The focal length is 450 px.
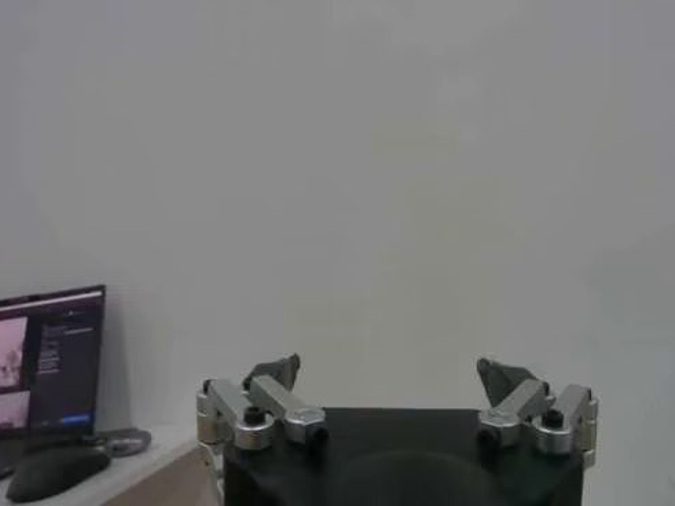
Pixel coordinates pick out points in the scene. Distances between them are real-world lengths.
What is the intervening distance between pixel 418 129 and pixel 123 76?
54.4cm

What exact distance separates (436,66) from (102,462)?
2.327 ft

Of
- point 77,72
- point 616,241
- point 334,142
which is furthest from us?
point 77,72

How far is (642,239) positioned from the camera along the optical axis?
0.614 metres

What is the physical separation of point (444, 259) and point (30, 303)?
70.9cm

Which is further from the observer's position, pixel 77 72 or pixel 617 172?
pixel 77 72

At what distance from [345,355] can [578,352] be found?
1.132 feet

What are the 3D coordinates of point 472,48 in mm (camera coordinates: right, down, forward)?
(211, -319, 691)

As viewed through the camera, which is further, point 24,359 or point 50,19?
point 50,19

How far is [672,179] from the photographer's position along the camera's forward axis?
1.996ft

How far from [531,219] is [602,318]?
17.5cm

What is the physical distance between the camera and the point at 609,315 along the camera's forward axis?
24.37 inches

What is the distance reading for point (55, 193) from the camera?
2.811 ft

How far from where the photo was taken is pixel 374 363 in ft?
2.288

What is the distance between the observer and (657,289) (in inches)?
23.79

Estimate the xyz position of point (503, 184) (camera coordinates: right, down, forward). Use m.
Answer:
(0.253, -0.103, 0.668)

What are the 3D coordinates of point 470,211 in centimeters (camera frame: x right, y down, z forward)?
(20.4, -6.4, 67.8)

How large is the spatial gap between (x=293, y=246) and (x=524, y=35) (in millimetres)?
489

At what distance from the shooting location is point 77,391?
0.752 m

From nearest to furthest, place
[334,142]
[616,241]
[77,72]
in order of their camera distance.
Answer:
[616,241]
[334,142]
[77,72]

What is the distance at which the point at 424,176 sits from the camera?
27.50 inches

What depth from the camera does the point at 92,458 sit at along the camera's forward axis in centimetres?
54.1

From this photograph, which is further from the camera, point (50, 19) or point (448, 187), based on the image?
point (50, 19)
